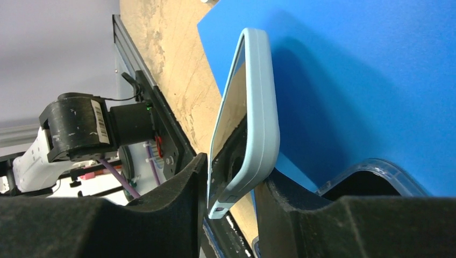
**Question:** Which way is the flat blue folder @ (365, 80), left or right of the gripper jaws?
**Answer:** right

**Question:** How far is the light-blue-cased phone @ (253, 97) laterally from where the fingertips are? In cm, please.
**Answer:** 1.0 centimeters to the right

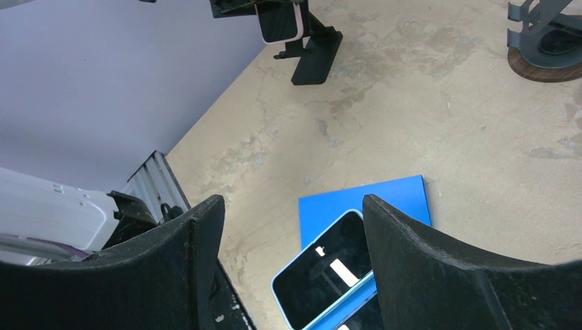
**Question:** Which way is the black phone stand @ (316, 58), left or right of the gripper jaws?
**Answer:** right

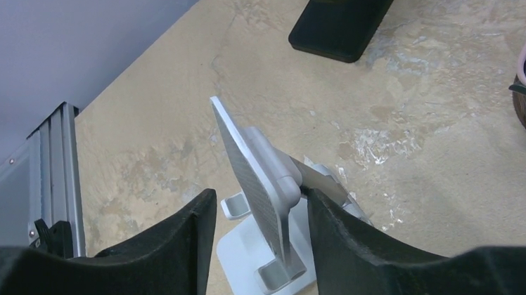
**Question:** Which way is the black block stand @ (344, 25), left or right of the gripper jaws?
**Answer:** right

